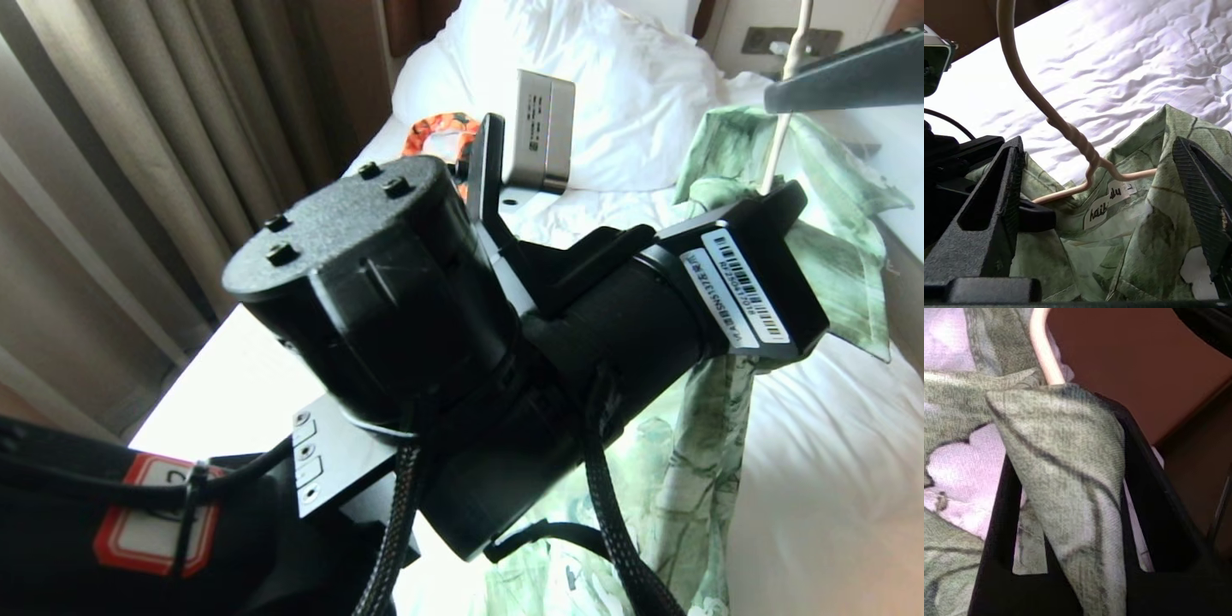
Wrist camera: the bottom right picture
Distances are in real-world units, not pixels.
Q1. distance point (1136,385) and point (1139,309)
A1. I'd say 1.2 ft.

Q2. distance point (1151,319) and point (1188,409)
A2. I'd say 1.5 ft.

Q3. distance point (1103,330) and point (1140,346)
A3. I'd say 0.7 ft.

